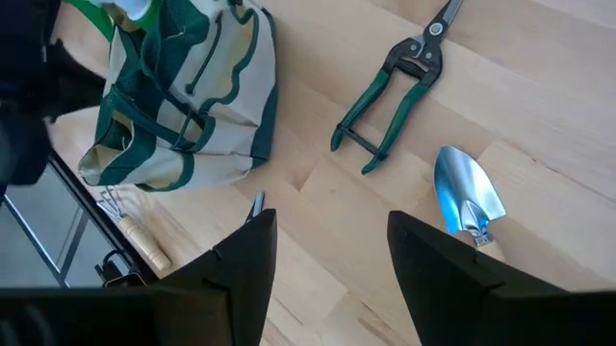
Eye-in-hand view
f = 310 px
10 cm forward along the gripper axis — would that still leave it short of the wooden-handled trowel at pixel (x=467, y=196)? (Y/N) Y
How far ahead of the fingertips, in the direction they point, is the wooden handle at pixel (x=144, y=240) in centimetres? 25.8 cm
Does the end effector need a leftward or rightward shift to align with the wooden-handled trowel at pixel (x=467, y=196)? right
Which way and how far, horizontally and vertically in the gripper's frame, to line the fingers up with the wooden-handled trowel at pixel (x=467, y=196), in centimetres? right 11.6 cm / down 4.9 cm
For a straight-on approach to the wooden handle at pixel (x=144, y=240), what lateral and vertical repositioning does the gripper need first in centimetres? left 22.6 cm / down 17.6 cm
